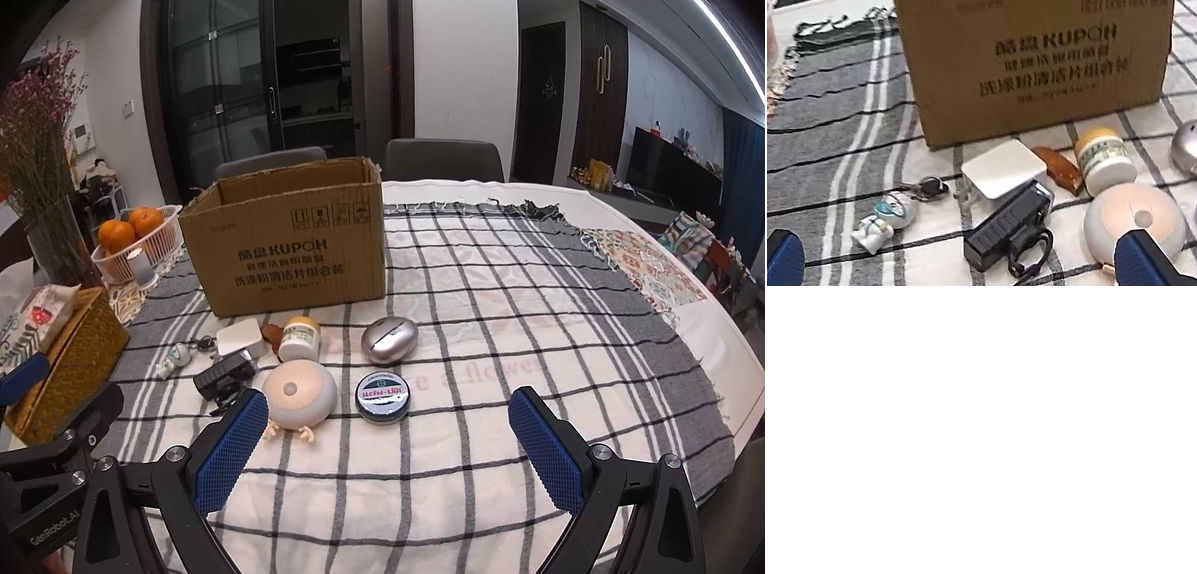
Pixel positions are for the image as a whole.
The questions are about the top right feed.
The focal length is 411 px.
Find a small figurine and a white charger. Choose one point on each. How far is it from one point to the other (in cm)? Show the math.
Small figurine: at (886, 219), depth ≈ 28.1 cm
White charger: at (1003, 169), depth ≈ 30.1 cm
Gap in the image plane ≈ 9.0 cm
Depth gap = 30.1 - 28.1 = 2.0 cm
Total distance = √(gap in the image plane² + depth gap²) = √(9.0² + 2.0²) = 9.2 cm
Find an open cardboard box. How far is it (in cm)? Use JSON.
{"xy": [1034, 42], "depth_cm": 30.5}
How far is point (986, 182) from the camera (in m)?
0.294
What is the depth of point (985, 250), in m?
0.245
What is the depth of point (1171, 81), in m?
0.394
